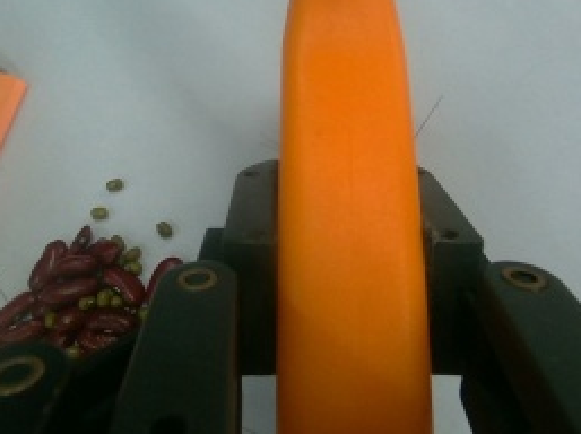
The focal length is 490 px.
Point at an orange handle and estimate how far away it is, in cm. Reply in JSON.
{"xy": [351, 290], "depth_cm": 7.3}
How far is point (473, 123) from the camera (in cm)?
17.2
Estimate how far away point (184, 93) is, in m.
0.179
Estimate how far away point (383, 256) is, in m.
0.075
